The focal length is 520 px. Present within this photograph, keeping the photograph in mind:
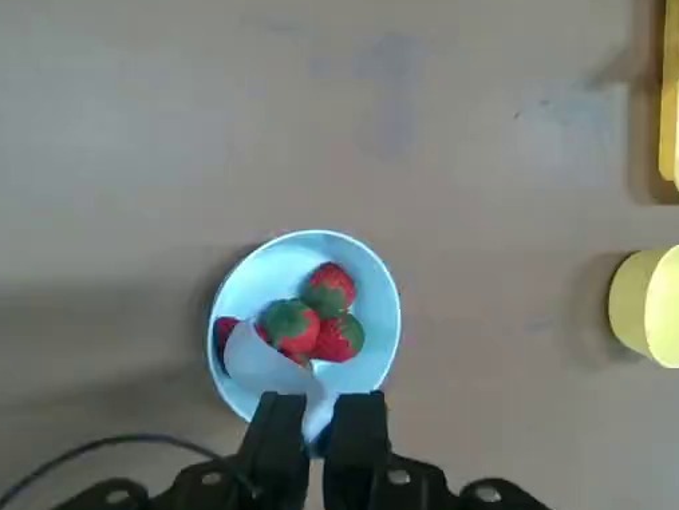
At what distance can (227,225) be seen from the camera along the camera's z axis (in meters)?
0.32

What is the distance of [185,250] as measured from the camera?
30.8 cm

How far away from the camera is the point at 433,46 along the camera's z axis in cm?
37.6

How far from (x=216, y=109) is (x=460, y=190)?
7.58 inches

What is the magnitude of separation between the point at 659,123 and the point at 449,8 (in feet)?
0.91

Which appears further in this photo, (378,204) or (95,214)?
(378,204)

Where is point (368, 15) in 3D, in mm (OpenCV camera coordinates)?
(20, -163, 350)

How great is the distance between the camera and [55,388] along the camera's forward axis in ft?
0.93

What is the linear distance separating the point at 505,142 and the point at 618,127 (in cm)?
14.8

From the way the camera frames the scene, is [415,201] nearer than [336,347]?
No

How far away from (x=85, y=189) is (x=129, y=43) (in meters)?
0.08

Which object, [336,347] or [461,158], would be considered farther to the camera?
[461,158]

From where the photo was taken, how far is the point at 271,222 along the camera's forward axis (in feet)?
1.09

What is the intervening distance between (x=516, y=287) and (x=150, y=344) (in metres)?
0.29

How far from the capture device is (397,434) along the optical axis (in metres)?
0.39

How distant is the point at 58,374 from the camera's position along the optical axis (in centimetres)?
28.3

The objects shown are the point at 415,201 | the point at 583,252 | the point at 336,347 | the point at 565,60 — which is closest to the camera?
the point at 336,347

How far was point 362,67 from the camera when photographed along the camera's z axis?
351mm

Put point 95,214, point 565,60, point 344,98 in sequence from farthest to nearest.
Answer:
1. point 565,60
2. point 344,98
3. point 95,214

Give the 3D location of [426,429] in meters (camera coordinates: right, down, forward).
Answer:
(0.069, 0.137, 0.405)

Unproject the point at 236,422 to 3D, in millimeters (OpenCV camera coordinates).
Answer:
(-65, 107, 331)

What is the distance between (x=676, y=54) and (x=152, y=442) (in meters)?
0.55

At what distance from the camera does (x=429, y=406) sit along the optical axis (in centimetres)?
40.4
